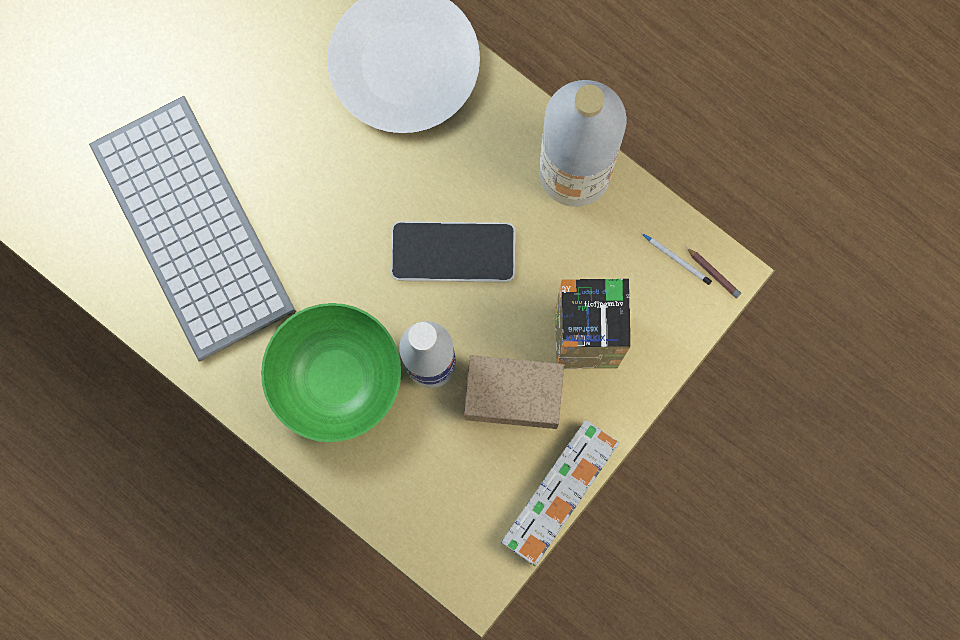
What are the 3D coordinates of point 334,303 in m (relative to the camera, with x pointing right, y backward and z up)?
(-0.170, -1.901, 0.019)

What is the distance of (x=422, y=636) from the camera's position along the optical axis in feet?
8.58

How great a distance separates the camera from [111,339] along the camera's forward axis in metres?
2.69

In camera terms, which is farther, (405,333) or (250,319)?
(250,319)

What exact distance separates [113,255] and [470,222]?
0.43m

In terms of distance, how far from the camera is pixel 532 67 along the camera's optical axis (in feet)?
9.04

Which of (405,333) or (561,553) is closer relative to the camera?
(405,333)

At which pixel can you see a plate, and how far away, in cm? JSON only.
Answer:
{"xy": [403, 62], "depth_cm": 199.8}

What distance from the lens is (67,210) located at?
197.8cm

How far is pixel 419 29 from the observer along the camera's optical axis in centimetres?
200.4

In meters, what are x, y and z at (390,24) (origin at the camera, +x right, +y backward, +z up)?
(-0.110, -2.005, 0.364)

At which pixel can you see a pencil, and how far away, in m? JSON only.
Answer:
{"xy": [714, 273], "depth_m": 1.949}

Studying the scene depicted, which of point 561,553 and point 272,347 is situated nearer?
point 272,347

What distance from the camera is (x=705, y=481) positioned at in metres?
2.65

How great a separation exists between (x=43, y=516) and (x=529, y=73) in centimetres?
108.9

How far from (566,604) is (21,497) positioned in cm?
90.4

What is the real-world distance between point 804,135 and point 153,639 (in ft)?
4.45

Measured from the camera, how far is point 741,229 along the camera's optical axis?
2711mm

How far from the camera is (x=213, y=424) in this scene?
267.1 centimetres
